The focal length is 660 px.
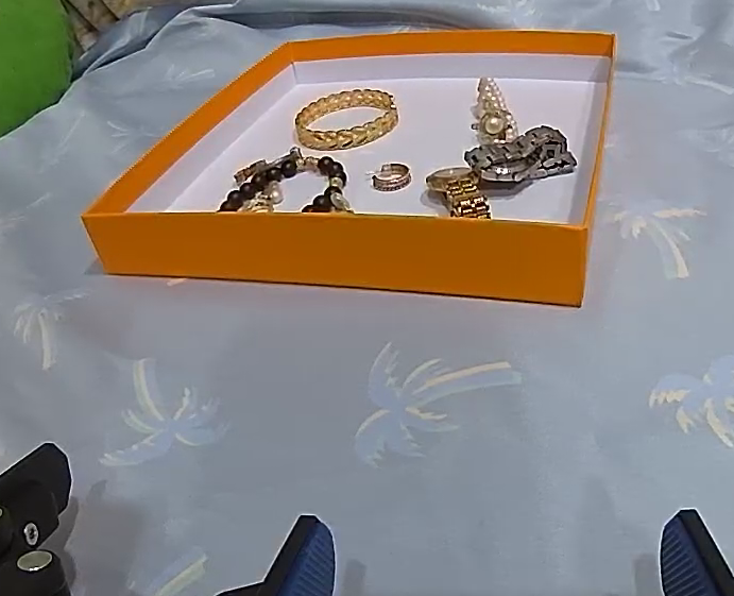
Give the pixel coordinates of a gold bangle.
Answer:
(347, 119)

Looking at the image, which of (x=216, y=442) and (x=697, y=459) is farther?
(x=216, y=442)

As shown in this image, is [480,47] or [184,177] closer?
[184,177]

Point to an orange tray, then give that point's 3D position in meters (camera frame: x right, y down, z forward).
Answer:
[335,262], at (-0.011, -0.012, 0.232)

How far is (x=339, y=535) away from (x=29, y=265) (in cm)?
23.9

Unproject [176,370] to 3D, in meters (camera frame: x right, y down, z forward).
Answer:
(-0.067, 0.023, 0.222)

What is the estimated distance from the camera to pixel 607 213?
0.821 feet

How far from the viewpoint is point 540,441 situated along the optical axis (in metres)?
0.169

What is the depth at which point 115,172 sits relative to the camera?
0.367m

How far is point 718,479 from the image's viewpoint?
0.146m

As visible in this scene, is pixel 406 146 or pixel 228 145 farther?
pixel 228 145

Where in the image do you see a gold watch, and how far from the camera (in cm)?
(461, 192), 25.6 cm

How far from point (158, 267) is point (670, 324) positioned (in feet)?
0.652

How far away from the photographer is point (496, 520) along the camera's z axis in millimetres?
153

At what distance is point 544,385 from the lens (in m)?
0.185

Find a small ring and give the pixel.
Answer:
[390, 176]

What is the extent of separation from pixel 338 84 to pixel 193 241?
0.199m

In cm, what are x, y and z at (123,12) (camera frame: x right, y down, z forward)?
(-25.6, -28.8, 59.2)

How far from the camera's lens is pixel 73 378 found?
0.229 m

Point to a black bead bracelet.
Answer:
(282,183)

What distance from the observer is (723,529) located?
0.134 metres

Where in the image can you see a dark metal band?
[521, 156]
